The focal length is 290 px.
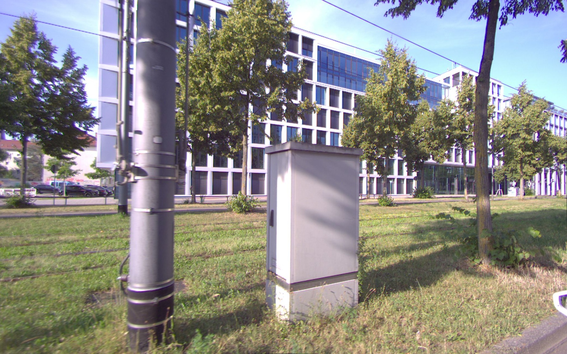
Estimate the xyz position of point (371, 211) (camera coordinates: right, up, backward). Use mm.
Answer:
(4371, -1577, -14884)

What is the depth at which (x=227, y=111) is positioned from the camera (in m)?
14.7

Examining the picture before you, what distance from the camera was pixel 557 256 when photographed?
203 inches

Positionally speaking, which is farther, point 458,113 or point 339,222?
point 458,113

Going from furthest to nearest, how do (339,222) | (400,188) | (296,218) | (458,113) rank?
(400,188) → (458,113) → (339,222) → (296,218)

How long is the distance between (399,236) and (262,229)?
12.5 feet

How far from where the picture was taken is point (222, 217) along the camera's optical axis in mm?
12106

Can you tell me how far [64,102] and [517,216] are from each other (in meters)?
26.6

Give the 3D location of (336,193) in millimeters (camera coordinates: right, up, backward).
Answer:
(536, -152, -3084)

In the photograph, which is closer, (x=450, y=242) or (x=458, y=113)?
(x=450, y=242)

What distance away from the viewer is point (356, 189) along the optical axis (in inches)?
128

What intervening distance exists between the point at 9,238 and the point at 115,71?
7552 millimetres

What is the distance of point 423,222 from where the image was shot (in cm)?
1026

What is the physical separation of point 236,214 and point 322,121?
3583cm

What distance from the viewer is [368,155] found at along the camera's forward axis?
32.5 metres

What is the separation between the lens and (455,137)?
88.1 ft

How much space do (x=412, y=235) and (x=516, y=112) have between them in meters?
32.0

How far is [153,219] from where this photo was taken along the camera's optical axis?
1063cm

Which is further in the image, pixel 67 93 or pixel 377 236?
pixel 67 93

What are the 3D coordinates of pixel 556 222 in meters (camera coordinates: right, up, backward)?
(9.58, -1.47, -10.28)

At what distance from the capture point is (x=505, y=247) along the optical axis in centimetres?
483

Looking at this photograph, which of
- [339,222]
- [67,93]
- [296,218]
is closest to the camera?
[296,218]

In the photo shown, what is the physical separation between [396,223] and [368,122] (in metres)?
9.36
